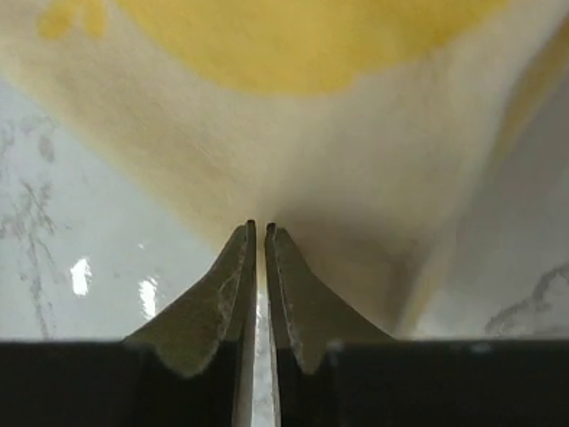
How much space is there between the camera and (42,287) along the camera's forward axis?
0.991ft

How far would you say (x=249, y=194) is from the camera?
170mm

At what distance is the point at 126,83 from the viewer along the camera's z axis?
184mm

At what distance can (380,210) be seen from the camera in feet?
0.482

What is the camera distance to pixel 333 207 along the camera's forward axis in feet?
0.505

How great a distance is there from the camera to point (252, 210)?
17.1cm

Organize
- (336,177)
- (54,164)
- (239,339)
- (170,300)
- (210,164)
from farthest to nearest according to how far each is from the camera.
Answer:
(54,164) → (170,300) → (210,164) → (336,177) → (239,339)

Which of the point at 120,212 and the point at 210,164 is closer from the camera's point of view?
the point at 210,164

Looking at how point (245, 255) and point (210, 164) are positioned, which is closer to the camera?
point (245, 255)

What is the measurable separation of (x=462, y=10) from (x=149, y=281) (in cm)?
16.6

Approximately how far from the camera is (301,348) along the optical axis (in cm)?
7.6

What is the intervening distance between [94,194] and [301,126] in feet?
0.416

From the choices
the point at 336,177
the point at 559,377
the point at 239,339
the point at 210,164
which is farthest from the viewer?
the point at 210,164

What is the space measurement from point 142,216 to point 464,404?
20.3 cm

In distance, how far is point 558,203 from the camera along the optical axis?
0.411 ft

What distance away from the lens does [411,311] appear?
0.509 feet

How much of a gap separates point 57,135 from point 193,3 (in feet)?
0.393

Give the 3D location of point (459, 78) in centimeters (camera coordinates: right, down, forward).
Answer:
(3.9, -3.0, 12.4)

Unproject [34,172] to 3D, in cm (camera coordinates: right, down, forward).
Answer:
(-12.2, -2.0, 27.1)

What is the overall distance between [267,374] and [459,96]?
124 mm

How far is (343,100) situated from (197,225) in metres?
0.072

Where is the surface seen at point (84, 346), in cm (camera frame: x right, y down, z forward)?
(-1.2, 0.8, 3.5)

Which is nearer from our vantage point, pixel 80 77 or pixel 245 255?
pixel 245 255
